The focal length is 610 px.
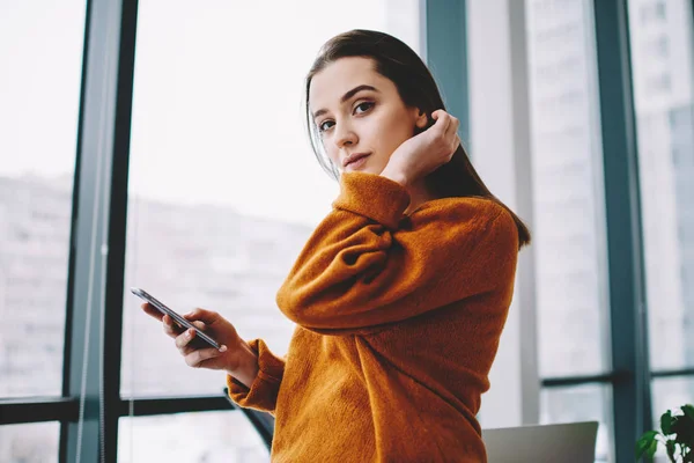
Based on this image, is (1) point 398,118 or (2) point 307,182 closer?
(1) point 398,118

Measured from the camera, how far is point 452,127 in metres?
0.91

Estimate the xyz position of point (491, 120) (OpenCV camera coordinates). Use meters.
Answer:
(0.51, -0.39, 2.17)

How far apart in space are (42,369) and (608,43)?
2871 millimetres

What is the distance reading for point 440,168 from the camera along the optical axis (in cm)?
103

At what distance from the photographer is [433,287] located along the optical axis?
0.77 metres

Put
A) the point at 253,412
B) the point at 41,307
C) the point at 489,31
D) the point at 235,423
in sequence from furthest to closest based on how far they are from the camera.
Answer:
1. the point at 489,31
2. the point at 235,423
3. the point at 41,307
4. the point at 253,412

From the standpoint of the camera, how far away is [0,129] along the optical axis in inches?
55.2

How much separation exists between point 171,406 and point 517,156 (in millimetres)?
1378

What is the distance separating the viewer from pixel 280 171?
178cm

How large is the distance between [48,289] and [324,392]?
2.99 feet

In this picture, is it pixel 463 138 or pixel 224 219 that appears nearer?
pixel 224 219

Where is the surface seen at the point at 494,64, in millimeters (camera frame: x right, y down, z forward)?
(527, -597, 2186)

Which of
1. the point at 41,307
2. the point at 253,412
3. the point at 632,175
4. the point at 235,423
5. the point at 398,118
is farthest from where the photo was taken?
the point at 632,175

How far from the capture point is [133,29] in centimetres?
156

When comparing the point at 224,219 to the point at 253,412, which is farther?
the point at 224,219

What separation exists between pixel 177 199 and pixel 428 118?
843 millimetres

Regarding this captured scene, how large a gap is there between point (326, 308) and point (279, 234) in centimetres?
105

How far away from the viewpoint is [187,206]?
1623mm

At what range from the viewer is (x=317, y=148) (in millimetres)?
1173

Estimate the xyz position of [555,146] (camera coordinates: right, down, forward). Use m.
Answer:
(0.95, -0.39, 2.79)

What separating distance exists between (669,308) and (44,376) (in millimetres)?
2878

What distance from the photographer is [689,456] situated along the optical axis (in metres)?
1.79
